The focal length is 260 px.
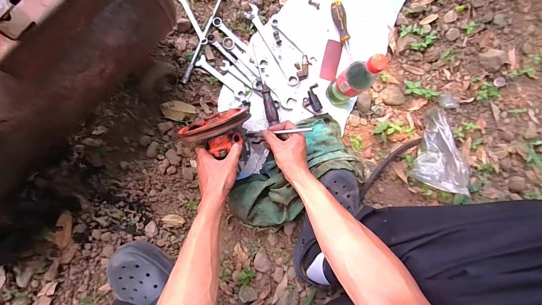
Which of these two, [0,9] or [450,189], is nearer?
[0,9]

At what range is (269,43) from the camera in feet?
2.07

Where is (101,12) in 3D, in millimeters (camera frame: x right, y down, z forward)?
(-237, -196, 369)

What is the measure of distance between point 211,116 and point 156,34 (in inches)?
6.62

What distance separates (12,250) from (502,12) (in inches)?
52.37

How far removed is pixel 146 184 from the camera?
58.5 centimetres

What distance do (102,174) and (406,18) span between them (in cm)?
83.3

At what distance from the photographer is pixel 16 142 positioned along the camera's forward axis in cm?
37.0

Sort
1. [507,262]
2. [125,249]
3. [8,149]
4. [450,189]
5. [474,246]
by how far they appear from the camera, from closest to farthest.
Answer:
[507,262] < [474,246] < [8,149] < [125,249] < [450,189]

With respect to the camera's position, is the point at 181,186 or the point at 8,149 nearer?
the point at 8,149

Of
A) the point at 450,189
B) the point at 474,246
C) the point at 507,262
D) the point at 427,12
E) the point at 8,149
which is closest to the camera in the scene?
the point at 507,262

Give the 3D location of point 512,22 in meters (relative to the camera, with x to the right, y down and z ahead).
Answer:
(0.681, -0.367, 0.743)

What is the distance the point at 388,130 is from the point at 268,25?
389mm

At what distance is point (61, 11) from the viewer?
0.32 metres

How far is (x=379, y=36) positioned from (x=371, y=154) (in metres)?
0.30

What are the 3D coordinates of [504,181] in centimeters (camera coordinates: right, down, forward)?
(61.6, 7.8, 69.5)

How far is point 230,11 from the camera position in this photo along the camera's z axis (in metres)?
0.65

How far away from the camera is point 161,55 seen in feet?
2.06

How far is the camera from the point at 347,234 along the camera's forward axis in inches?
15.22

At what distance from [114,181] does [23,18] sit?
35.3 cm

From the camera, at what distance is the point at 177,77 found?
0.60 metres

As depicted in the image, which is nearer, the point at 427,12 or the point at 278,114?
the point at 278,114

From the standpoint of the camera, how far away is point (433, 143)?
639 millimetres
